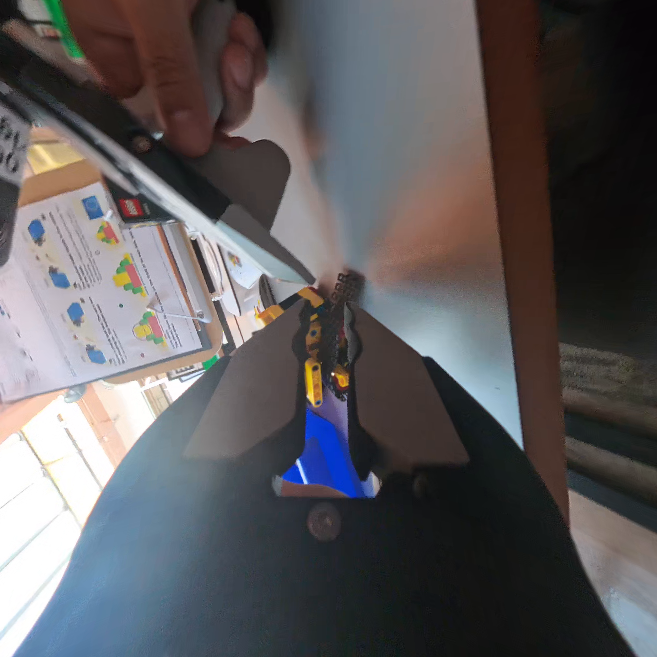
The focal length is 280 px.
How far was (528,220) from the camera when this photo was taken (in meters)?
0.09

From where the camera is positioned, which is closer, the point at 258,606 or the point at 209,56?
the point at 258,606

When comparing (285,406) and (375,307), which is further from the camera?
(375,307)

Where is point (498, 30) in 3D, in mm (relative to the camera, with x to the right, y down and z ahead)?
(47, -82, 76)

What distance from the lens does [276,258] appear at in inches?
5.91

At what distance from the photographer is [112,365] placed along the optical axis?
0.47 metres

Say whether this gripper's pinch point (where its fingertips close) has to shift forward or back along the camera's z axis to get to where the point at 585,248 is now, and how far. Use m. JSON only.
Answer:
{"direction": "back", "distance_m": 0.023}

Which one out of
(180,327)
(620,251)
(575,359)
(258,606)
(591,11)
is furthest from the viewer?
(575,359)

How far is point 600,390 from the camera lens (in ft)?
2.28

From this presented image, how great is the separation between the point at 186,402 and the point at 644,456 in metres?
1.02

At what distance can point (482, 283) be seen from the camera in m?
0.10

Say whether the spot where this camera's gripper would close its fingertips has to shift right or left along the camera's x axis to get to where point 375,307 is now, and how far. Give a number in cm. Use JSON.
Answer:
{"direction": "right", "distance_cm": 2.8}

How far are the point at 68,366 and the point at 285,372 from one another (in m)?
0.58

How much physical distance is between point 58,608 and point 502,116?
147 millimetres

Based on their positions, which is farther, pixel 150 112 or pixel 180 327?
pixel 180 327

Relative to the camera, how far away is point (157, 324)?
0.46 meters

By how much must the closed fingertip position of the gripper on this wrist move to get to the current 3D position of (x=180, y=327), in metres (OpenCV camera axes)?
(-0.244, 0.014, 0.303)

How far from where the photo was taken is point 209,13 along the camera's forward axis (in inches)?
5.22

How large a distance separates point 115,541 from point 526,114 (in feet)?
0.48

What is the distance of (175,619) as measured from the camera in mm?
39

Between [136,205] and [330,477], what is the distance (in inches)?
15.49

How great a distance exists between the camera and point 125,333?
1.497ft

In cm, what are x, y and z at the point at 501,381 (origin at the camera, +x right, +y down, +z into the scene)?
(6.8, 2.1, 10.8)

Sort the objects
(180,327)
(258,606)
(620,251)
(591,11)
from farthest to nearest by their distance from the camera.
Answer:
1. (180,327)
2. (620,251)
3. (591,11)
4. (258,606)

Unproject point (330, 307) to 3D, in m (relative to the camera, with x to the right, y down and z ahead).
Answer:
(0.001, -0.013, 0.176)

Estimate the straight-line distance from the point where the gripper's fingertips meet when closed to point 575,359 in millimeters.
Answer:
854

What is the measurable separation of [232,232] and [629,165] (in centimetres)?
16.3
